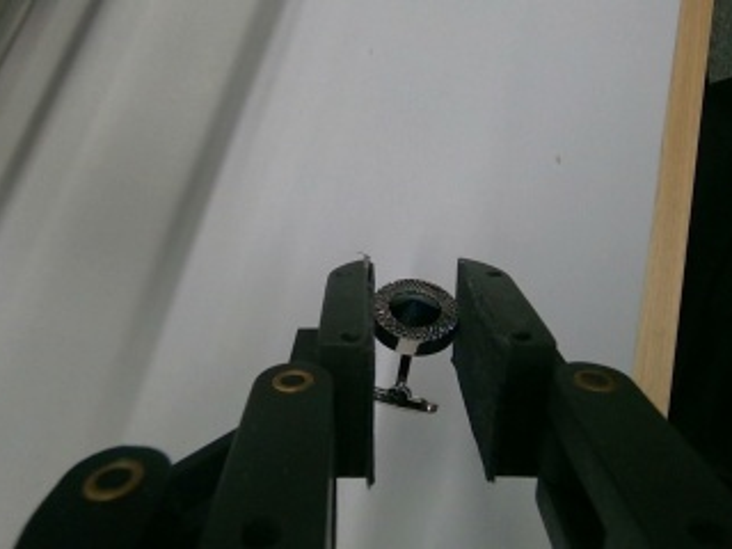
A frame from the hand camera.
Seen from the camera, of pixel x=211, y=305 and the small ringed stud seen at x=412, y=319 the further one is pixel x=211, y=305.
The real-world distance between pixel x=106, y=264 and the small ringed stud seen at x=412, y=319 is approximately 11cm.
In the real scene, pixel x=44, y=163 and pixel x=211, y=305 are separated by 8cm, point to point.
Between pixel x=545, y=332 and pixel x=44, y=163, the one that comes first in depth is pixel x=545, y=332.
